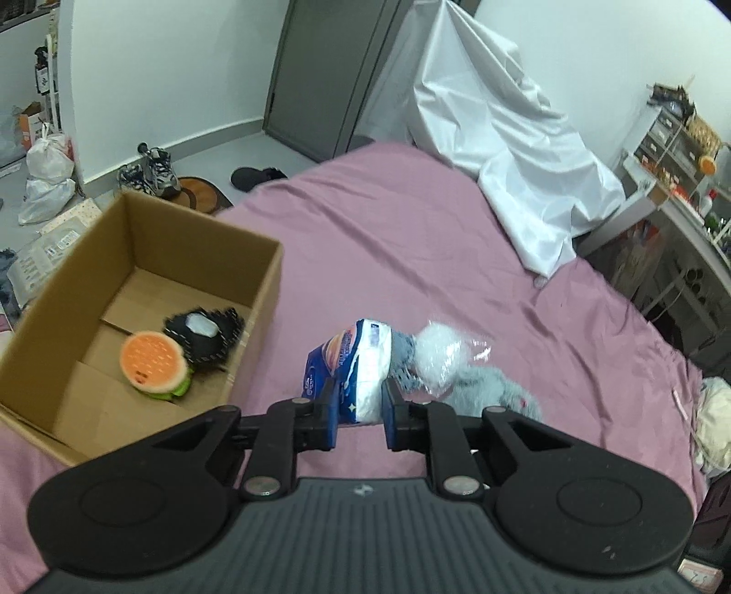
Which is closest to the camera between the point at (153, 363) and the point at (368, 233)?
the point at (153, 363)
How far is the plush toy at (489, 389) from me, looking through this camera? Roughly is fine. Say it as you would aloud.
two hundred fifty-five millimetres
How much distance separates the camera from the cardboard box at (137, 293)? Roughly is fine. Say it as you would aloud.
two hundred sixty-seven millimetres
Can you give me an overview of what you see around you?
I'm over a bed with a pinkish-purple sheet, with an open brown box on the left holding a couple of small soft-looking items. A colourful item is between my gripper's fingers, and a few fluffy or plastic-wrapped items lie just beyond it. Further back there are shoes on the floor, a grey door, a draped white cloth and a cluttered shelf.
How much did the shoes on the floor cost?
I can't tell what the shoes cost just by looking at them.
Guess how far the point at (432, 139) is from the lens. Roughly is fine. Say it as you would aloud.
six hundred seven millimetres
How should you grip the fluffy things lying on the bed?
Gently, closing slowly around the middle.
